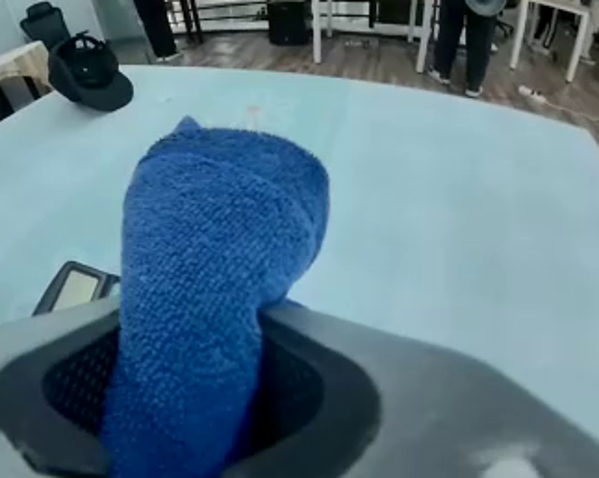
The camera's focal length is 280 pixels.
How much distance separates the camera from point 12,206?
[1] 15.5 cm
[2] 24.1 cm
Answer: [2] 24.1 cm
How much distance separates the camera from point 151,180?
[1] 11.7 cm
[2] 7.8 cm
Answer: [2] 7.8 cm
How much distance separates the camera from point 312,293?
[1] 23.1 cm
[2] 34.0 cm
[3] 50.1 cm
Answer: [1] 23.1 cm
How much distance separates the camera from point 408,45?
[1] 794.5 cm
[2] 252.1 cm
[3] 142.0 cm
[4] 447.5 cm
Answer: [2] 252.1 cm
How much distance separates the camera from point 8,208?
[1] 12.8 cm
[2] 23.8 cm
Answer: [2] 23.8 cm
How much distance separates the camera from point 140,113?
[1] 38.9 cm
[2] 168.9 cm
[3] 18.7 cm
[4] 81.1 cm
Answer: [1] 38.9 cm
